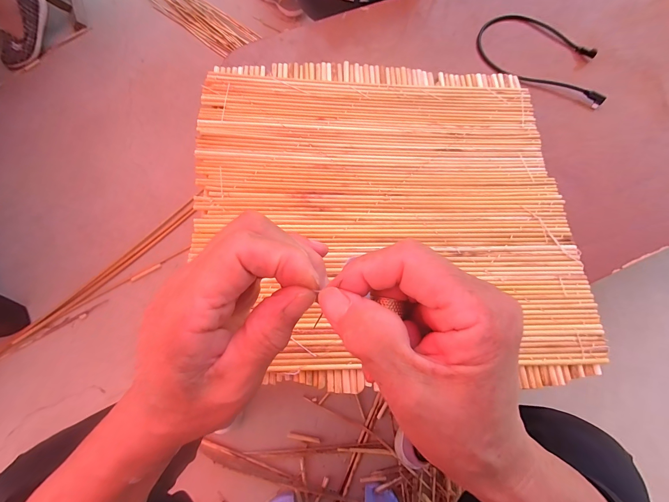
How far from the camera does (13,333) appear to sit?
2.341 feet

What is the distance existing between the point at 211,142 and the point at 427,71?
0.368 metres

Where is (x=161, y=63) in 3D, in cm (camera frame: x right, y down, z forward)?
(-56.3, -60.8, 96.2)

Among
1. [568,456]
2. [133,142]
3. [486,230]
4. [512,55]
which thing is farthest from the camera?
[133,142]

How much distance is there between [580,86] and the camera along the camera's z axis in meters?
0.509

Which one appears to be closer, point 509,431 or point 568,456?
point 509,431

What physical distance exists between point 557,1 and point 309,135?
0.562 metres

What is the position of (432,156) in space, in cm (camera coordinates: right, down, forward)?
(14.4, -14.0, 43.6)

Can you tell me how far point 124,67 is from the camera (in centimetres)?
94.4

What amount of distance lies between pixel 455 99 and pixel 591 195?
255 millimetres

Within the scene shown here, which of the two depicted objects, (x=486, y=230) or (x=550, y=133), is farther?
(x=550, y=133)

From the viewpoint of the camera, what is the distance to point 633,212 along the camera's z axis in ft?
1.423

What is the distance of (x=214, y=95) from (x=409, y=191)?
318 millimetres

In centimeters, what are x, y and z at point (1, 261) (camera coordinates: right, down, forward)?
(-82.0, 2.7, 72.9)

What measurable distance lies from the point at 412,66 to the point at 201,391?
0.550 metres

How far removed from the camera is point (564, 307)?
0.374 metres

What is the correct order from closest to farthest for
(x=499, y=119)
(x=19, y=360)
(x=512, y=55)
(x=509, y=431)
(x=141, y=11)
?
1. (x=509, y=431)
2. (x=499, y=119)
3. (x=512, y=55)
4. (x=19, y=360)
5. (x=141, y=11)

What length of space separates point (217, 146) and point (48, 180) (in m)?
0.724

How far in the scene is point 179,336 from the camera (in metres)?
0.120

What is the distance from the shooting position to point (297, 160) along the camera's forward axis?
0.422 meters

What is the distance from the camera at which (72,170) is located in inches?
32.38

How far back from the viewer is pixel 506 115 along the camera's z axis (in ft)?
1.517

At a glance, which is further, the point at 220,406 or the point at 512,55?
the point at 512,55
